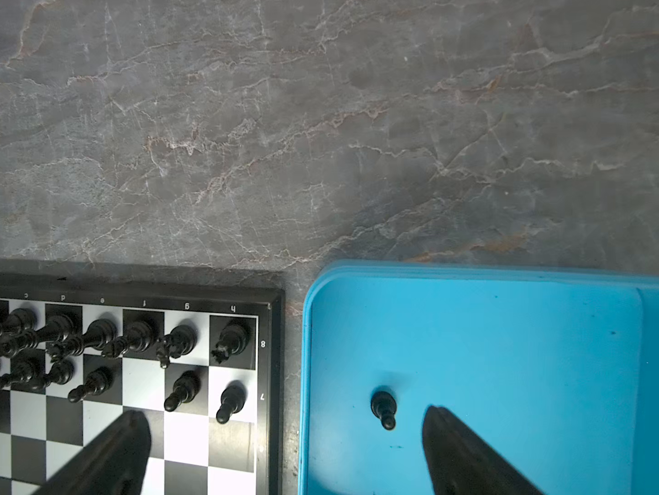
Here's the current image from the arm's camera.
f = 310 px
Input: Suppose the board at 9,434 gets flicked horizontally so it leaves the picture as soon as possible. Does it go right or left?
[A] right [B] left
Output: B
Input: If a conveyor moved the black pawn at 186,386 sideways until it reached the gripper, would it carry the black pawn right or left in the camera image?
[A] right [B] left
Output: A
